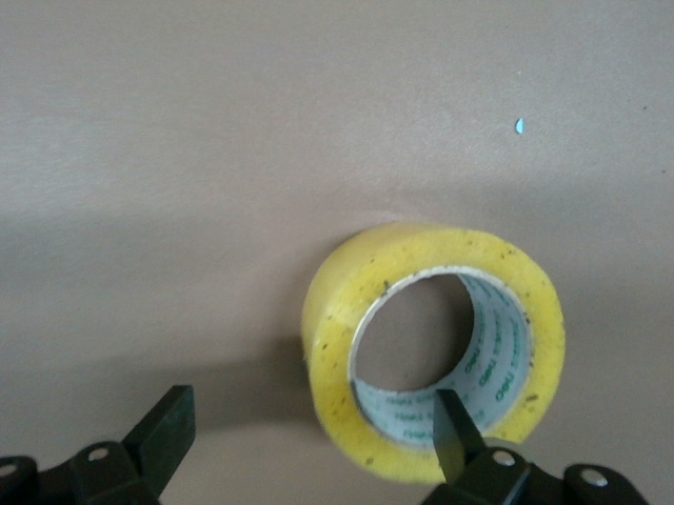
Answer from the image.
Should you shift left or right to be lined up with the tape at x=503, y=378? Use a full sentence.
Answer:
To reach the tape at x=503, y=378, the hand has to go right.
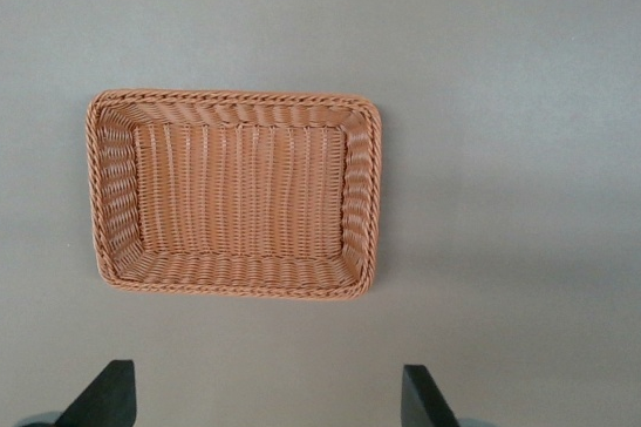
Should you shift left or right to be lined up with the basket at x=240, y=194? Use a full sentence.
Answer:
To reach the basket at x=240, y=194, the hand has to go left.
